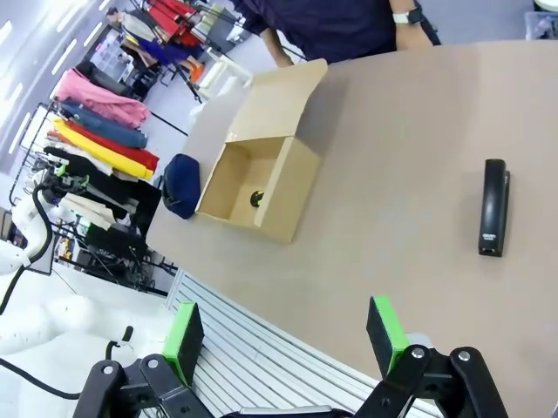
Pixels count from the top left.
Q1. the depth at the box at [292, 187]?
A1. That's 57.3 cm.

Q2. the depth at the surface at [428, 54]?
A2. That's 51.2 cm.

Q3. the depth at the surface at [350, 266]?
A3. That's 48.4 cm.

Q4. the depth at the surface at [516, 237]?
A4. That's 32.2 cm.

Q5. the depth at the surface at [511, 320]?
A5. That's 29.3 cm.

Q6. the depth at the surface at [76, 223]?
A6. That's 283.2 cm.

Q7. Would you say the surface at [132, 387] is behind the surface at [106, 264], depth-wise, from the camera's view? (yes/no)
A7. no

